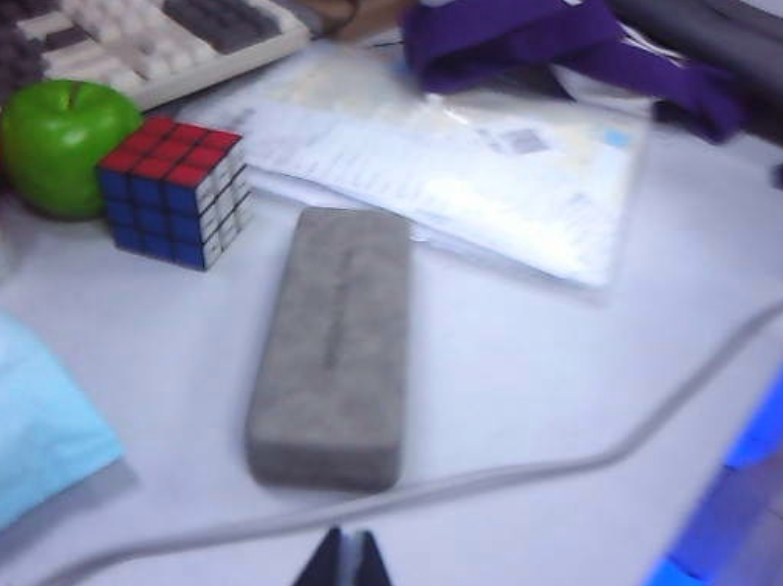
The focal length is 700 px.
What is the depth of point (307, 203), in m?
0.432
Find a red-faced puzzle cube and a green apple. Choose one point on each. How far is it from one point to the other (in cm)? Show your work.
Red-faced puzzle cube: pixel (174, 181), depth ≈ 35.1 cm
Green apple: pixel (59, 127), depth ≈ 37.1 cm
Offset in the image plane ≈ 7.3 cm
Depth offset = 37.1 - 35.1 = 2.0 cm
Straight-line distance = √(offset in the image plane² + depth offset²) = √(7.3² + 2.0²) = 7.6 cm
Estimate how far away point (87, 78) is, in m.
0.452
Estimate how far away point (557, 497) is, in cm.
29.3
